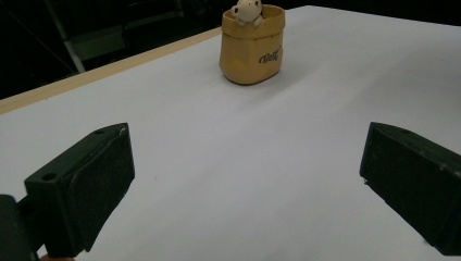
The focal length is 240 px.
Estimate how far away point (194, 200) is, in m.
0.177
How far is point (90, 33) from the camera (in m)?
1.436
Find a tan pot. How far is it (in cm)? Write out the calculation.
Pixel: (251, 51)
Opposite edges: (222, 42), (281, 46)
Size in pixels = √((281 - 222)² + (46 - 42)²) = 59 px
True size ≈ 7.4 cm
Depth = focal length × true size / size in pixels = 240 × 7.4 / 59 = 30.1 cm
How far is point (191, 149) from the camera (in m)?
0.220
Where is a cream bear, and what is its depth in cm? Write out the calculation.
Pixel: (247, 11)
Opposite edges: (232, 13), (261, 13)
Size in pixels = 261 - 232 = 29 px
True size ≈ 3.1 cm
Depth = focal length × true size / size in pixels = 240 × 3.1 / 29 = 25.7 cm
